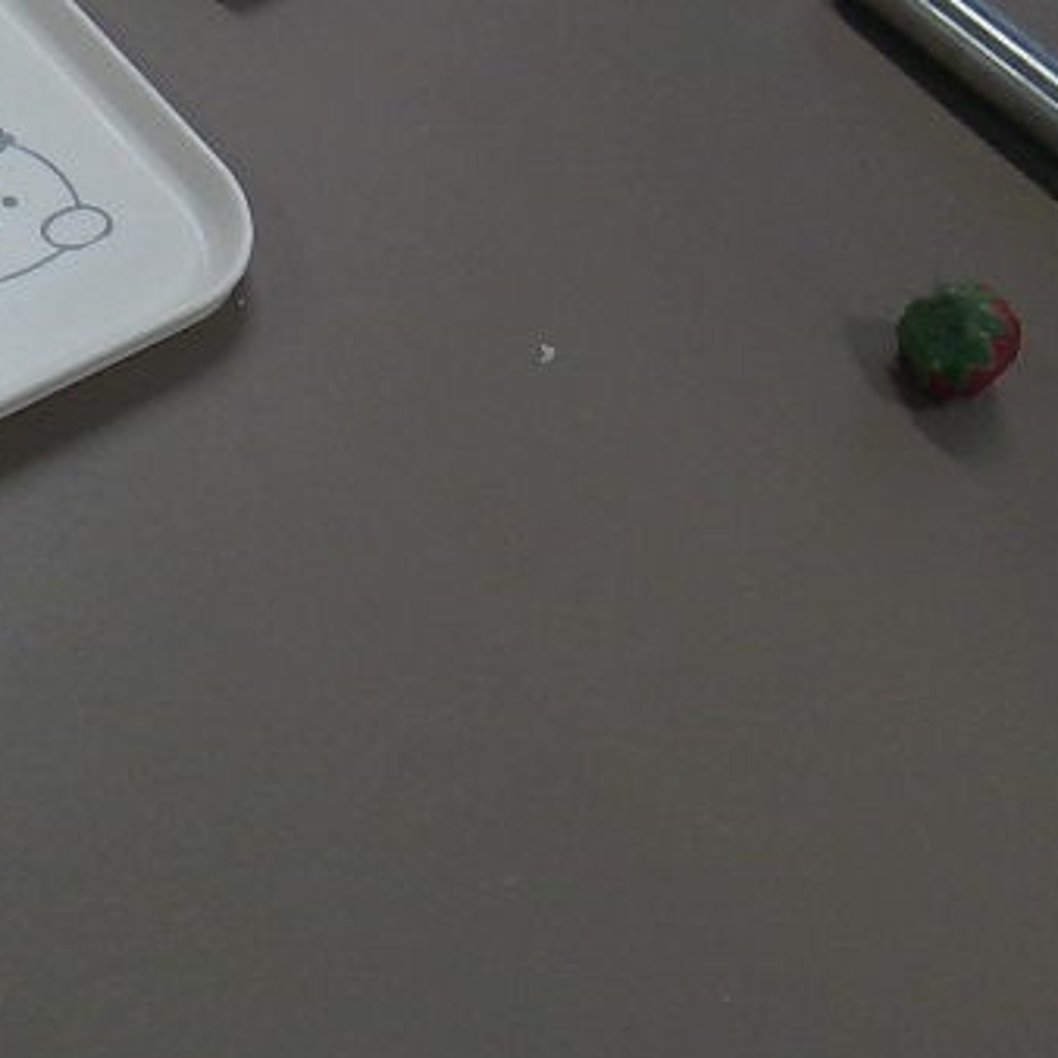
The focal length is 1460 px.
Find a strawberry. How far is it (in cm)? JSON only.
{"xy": [959, 336], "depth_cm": 39.6}
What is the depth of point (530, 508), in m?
0.36
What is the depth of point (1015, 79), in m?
0.47
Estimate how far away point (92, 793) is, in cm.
29.5
